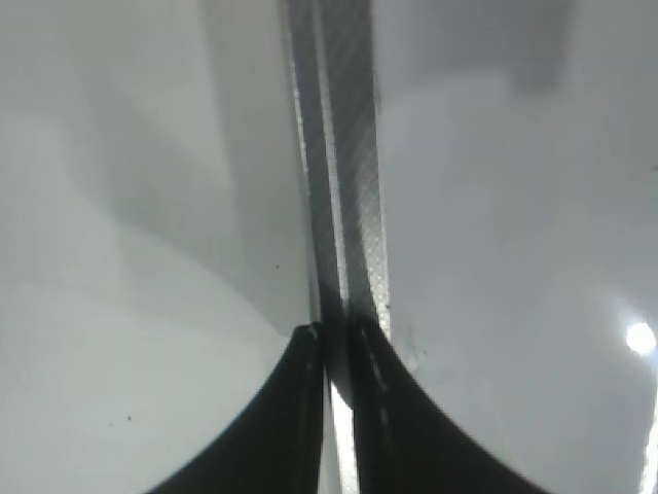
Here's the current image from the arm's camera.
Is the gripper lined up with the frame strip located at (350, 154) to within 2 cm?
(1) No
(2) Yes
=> (1) No
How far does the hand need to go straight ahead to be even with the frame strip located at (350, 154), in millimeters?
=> 17 mm.
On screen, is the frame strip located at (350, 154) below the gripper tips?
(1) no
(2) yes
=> (1) no
